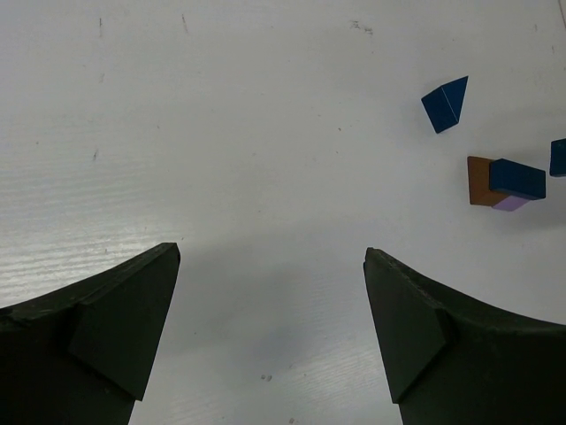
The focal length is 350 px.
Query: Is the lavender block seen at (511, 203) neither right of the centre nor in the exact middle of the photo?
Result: no
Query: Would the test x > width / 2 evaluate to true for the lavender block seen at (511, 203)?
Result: yes
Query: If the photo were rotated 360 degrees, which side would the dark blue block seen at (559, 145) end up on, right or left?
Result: right
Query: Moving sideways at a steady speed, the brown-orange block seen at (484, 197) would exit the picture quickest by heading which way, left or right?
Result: right
